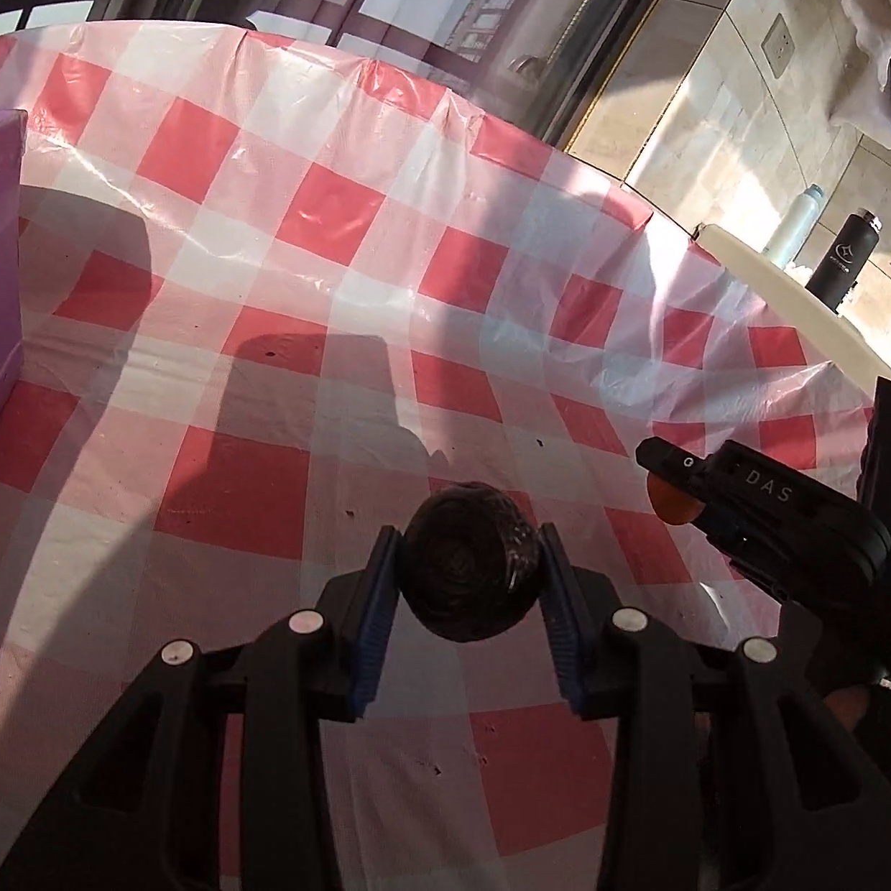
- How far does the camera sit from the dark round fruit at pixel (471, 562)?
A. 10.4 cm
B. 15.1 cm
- A.
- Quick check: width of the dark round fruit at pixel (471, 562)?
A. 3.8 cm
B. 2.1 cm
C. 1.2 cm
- A.
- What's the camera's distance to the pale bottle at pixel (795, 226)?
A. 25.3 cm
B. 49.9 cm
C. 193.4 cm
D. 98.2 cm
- B.
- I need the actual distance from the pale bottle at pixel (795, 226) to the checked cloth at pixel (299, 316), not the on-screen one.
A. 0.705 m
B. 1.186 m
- A.
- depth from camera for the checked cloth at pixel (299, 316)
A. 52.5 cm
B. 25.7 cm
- B.
